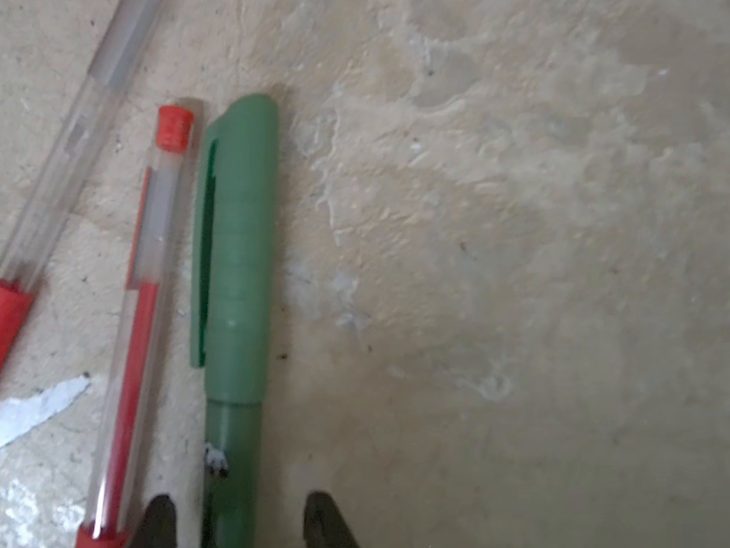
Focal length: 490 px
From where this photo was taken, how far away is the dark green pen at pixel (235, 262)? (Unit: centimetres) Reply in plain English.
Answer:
Its depth is about 9.6 cm.
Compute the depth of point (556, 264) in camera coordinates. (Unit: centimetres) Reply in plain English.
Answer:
12.0 cm or so.
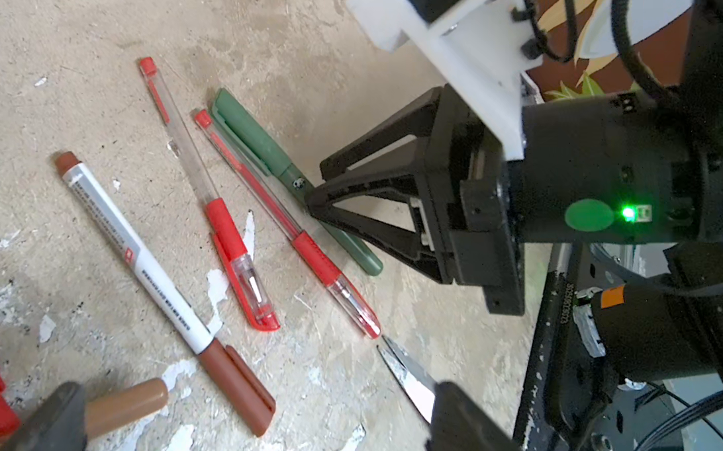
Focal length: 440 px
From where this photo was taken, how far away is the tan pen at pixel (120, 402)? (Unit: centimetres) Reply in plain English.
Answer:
Its depth is about 14.7 cm.
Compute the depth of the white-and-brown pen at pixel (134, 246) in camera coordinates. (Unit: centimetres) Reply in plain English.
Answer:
17.6 cm or so.
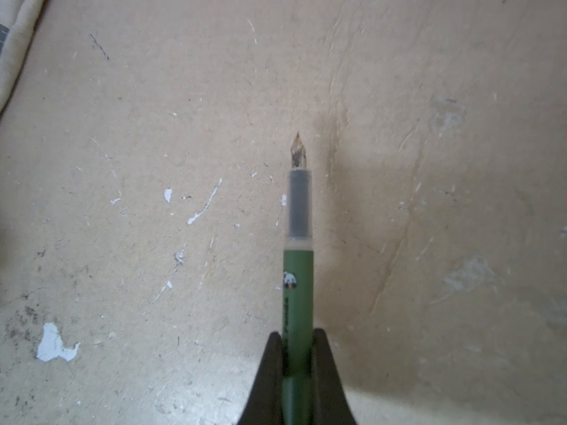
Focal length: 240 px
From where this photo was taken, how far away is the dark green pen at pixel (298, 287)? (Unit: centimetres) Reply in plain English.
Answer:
Its depth is about 8.4 cm.
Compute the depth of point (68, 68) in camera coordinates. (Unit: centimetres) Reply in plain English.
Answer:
17.4 cm or so.
